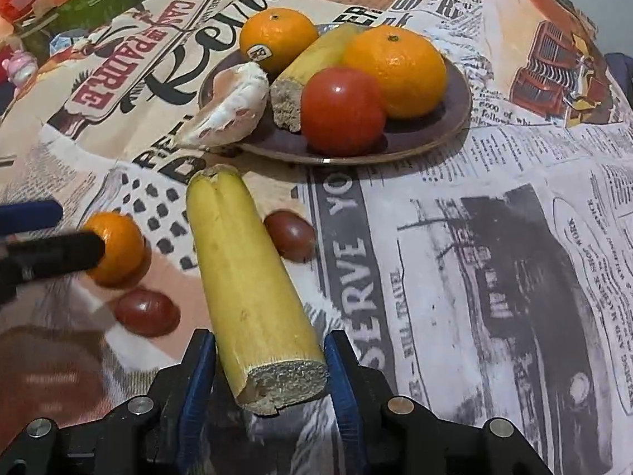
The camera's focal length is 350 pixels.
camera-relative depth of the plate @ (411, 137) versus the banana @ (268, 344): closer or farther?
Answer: Farther
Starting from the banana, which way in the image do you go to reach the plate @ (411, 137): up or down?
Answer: Up
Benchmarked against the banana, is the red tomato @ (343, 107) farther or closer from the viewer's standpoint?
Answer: Farther
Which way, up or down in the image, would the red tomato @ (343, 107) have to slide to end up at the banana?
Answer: Down
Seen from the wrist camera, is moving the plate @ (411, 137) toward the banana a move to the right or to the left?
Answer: Left
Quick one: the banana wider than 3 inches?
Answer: No
